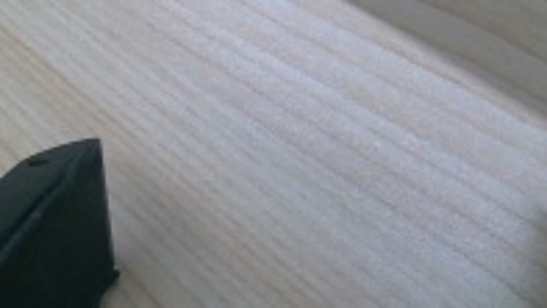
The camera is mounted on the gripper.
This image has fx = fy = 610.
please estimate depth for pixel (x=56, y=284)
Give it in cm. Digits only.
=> 7.3
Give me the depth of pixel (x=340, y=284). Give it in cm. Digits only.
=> 10.1
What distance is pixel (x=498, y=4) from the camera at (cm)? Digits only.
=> 12.5
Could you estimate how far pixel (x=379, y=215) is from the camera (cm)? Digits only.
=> 10.6
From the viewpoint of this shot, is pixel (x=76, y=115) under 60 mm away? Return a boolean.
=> False
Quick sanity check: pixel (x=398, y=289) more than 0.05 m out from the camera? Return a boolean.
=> True
